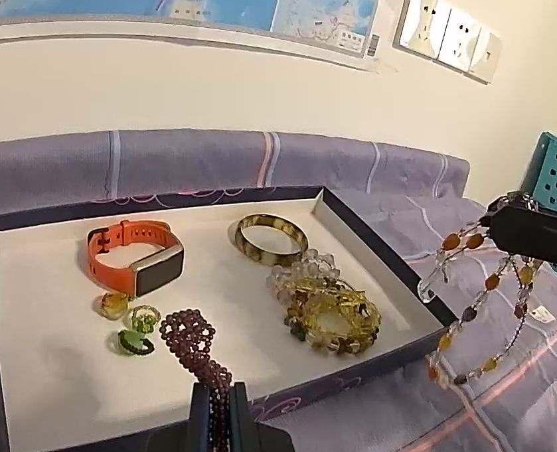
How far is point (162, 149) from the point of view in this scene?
38.0 cm

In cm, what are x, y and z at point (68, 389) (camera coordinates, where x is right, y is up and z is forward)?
(-10.8, -8.3, 17.9)

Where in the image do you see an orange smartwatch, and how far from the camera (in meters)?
(137, 266), 0.238 meters

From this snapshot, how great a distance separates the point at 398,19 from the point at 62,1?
0.381 m

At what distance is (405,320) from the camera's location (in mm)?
310

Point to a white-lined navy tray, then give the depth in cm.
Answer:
[0, 395], 14.3 cm

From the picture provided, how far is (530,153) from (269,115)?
2.365ft

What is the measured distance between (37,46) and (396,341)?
377 mm

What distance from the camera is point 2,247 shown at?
9.52 inches

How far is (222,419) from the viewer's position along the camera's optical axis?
0.108 metres

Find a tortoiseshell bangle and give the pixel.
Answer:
[271,239]

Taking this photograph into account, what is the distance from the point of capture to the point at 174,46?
1.153 feet

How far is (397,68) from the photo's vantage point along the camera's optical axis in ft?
1.642

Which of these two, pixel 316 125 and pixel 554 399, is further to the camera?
pixel 316 125

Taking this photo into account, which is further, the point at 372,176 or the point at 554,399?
the point at 372,176

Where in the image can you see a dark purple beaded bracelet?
(190,332)

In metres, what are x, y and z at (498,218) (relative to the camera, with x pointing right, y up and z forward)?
(0.091, 0.006, 0.152)

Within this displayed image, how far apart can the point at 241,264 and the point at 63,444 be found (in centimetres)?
18.6

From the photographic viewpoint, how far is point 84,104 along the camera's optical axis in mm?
334

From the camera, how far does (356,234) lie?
0.365 metres

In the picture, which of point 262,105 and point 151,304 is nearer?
point 151,304
